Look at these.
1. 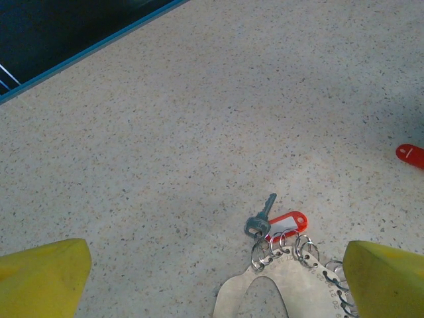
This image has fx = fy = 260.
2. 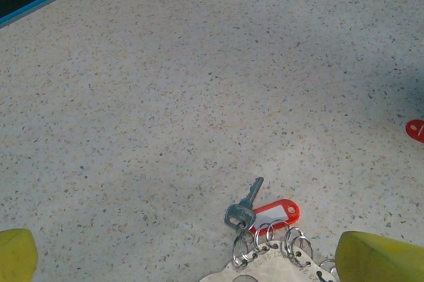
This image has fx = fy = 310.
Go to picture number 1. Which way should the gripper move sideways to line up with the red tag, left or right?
Right
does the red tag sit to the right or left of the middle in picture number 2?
Right
